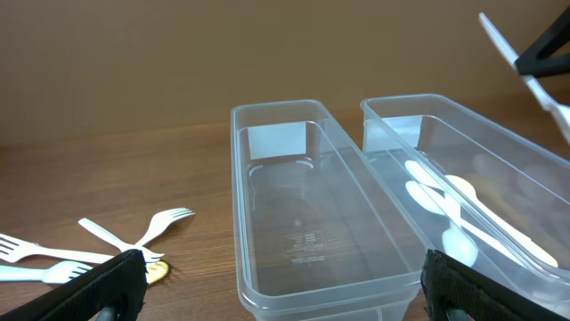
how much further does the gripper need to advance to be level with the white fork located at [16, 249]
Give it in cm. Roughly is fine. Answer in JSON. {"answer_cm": 17}
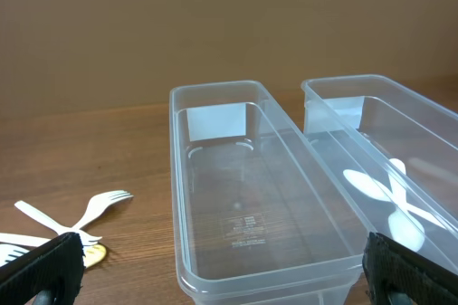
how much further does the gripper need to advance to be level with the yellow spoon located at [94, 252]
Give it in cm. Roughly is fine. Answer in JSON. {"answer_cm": 14}
